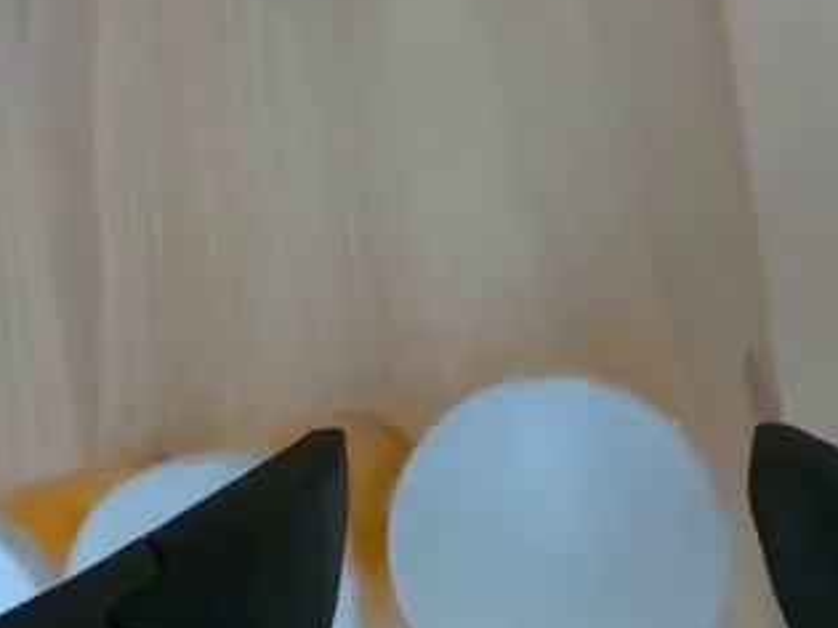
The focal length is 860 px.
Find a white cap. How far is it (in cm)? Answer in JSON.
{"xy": [557, 522], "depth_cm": 11.2}
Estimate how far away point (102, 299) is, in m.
0.196
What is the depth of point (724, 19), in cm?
30.8
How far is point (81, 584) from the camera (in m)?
0.067
